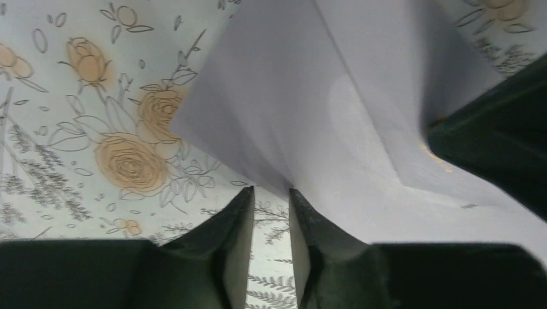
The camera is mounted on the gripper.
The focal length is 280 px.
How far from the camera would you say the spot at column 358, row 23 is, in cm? Roughly 10.6 cm.
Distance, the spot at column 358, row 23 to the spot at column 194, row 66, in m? Roughly 0.069 m.
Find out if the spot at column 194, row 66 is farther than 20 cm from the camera No.
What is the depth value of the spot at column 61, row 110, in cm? Roughly 13.7 cm.
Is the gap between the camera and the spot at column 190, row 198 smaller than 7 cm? No.
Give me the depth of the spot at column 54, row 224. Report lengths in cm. Roughly 18.6 cm.
